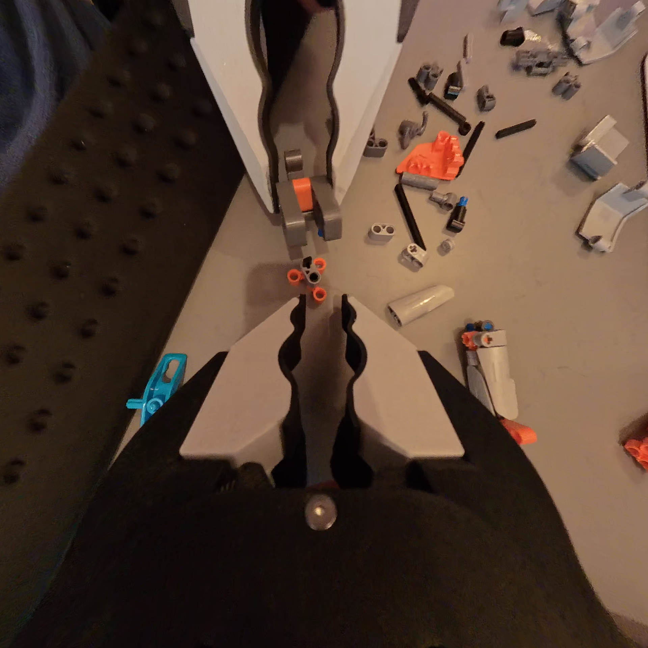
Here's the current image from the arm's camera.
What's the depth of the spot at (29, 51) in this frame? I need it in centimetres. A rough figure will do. Somewhere near 16 cm.
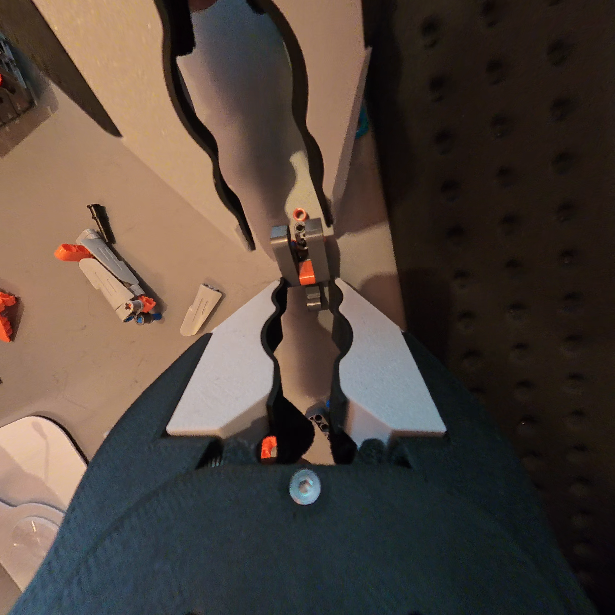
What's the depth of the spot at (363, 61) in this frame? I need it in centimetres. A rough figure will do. Somewhere near 8 cm.
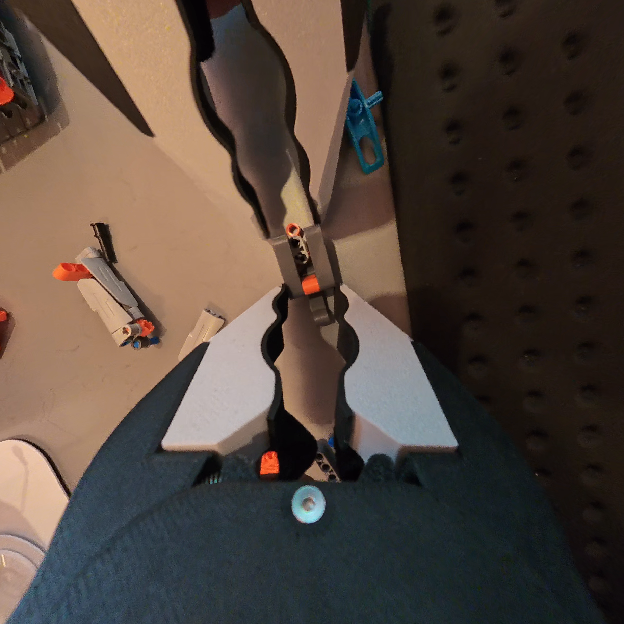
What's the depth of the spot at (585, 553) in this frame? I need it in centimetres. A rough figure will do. Somewhere near 14 cm.
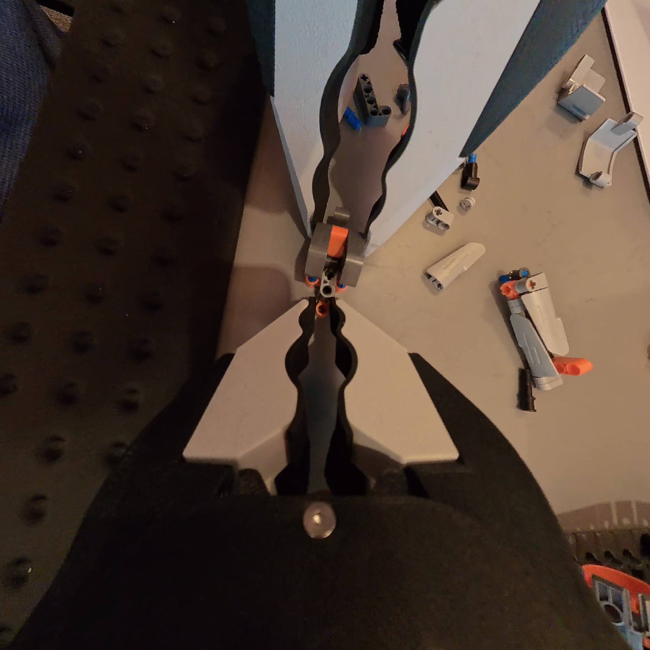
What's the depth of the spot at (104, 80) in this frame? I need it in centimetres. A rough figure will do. Somewhere near 14 cm.
